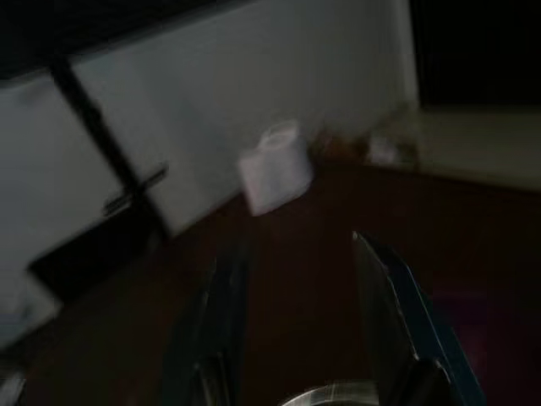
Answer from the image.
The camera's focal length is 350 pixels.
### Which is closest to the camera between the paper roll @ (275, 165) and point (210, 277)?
Point (210, 277)

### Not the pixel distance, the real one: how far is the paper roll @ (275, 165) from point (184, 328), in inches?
18.8 in

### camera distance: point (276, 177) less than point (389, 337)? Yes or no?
No

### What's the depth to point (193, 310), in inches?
3.1 in

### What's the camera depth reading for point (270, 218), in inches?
21.0 in

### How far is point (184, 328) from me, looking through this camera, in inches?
2.9 in

